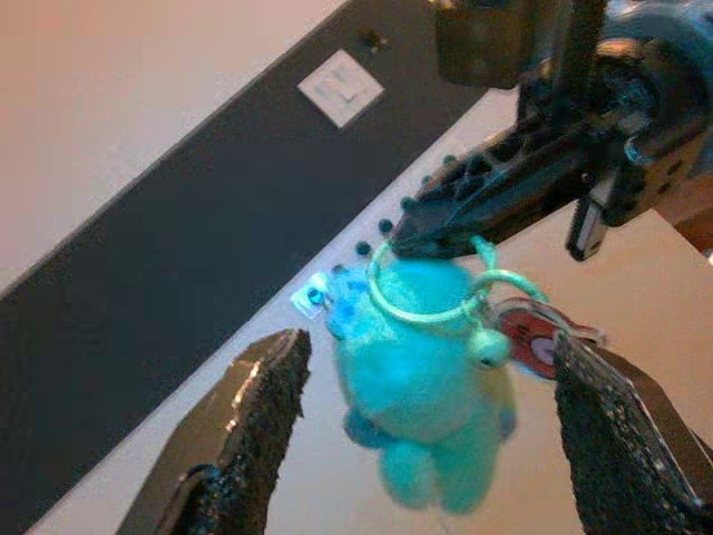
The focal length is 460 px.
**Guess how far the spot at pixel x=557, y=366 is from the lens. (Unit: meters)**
0.109

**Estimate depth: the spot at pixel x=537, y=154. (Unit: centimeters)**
14.3

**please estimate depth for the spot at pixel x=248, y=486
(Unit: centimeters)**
7.8

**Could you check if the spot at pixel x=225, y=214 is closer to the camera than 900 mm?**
Yep.

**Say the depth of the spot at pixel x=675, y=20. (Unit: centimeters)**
13.5

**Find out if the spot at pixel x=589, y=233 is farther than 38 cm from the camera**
Nope.

